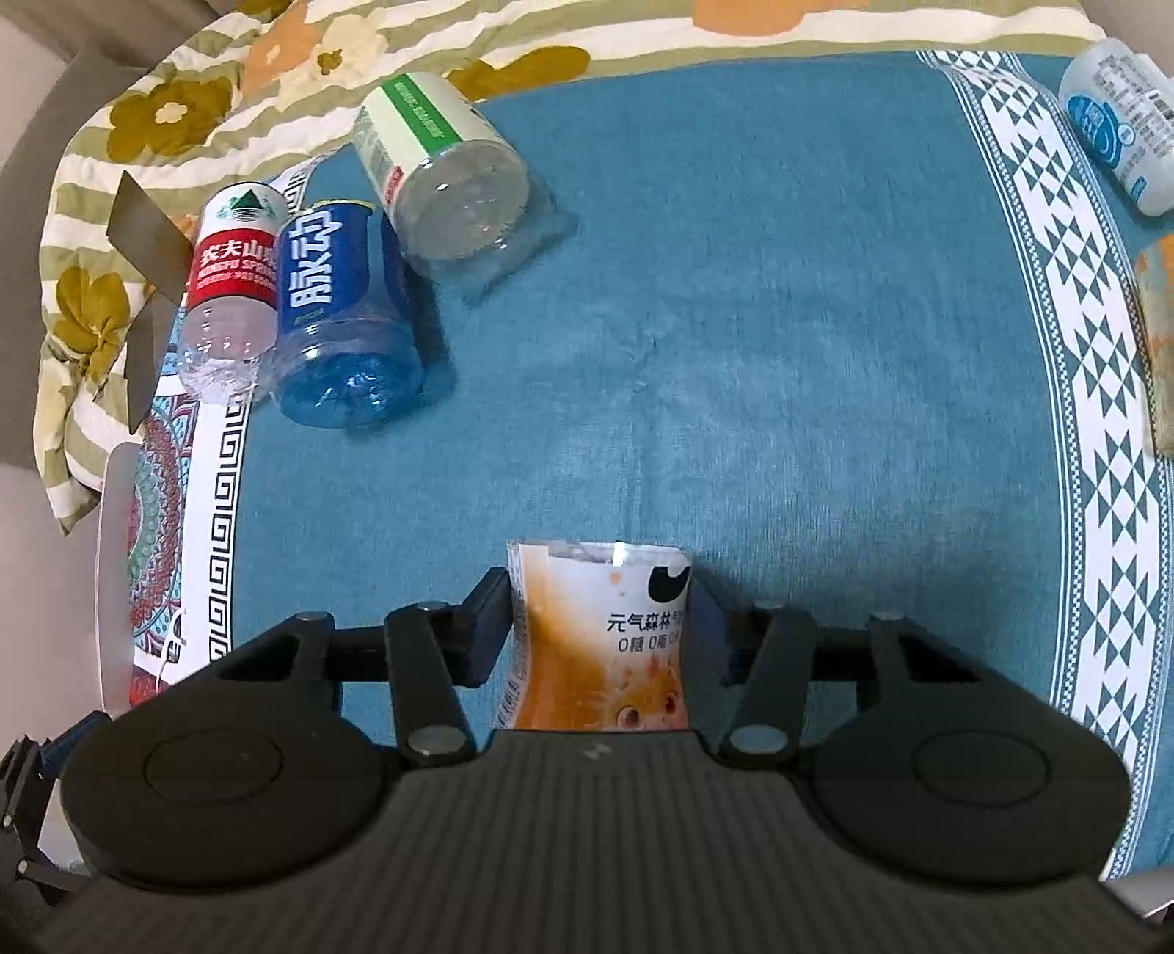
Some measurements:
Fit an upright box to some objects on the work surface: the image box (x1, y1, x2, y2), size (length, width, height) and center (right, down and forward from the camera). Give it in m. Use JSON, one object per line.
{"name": "blue plastic bottle", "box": [264, 200, 423, 428], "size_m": [0.086, 0.060, 0.061], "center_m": [-0.101, -0.070, 0.215]}

